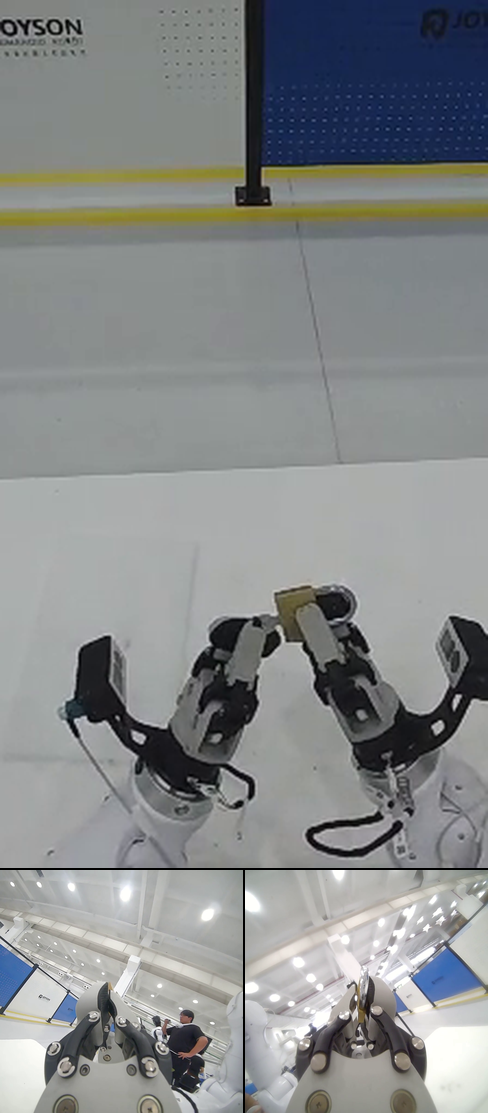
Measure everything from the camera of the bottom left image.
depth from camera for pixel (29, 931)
Approx. 880.1 cm
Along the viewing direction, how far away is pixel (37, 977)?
Approx. 222.5 cm
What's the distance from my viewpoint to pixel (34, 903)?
Approx. 869.3 cm
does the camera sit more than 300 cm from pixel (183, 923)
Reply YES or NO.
YES
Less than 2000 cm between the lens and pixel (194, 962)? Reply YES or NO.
YES
